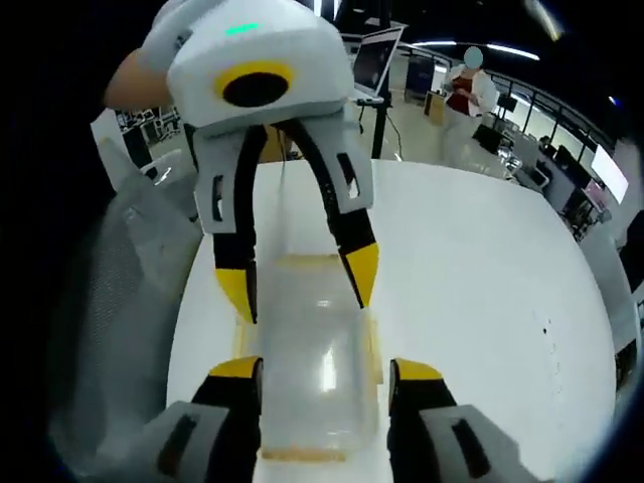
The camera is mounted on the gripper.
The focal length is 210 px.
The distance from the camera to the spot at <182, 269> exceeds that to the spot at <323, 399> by 0.11m.
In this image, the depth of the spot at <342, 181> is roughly 0.11m.
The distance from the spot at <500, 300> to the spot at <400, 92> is 6.68m.
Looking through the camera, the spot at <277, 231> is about 0.33m away.
